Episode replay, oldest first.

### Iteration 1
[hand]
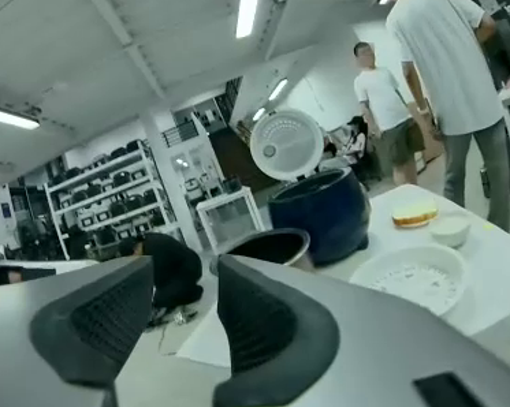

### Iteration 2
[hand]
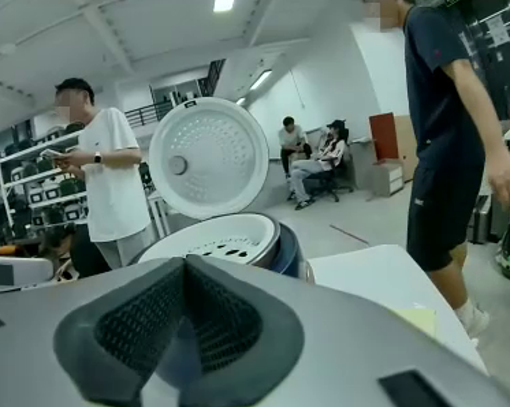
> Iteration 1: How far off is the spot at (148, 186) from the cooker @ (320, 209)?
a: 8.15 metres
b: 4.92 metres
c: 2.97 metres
c
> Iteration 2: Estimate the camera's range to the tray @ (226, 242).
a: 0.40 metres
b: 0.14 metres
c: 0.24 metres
a
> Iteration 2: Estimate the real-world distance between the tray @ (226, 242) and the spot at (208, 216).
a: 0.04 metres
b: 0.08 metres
b
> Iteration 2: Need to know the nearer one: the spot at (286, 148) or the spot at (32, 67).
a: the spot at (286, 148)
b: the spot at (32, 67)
b
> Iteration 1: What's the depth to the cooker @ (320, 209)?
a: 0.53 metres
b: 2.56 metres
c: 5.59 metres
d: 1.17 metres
a
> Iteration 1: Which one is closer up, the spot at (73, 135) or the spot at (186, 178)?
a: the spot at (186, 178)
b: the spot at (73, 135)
b
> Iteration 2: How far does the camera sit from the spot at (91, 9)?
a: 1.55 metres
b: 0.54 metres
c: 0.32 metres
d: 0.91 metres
d
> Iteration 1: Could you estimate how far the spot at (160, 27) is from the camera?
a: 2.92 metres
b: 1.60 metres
b
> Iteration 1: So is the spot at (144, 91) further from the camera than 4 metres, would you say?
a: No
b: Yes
a
